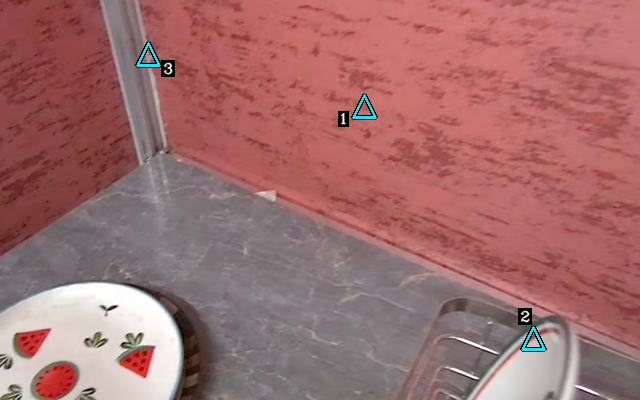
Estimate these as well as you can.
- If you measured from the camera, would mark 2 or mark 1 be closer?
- Closer: mark 2
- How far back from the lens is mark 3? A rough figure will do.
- Mark 3 sits about 71 cm away.
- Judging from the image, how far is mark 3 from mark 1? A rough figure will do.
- About 35 cm, straight-line.
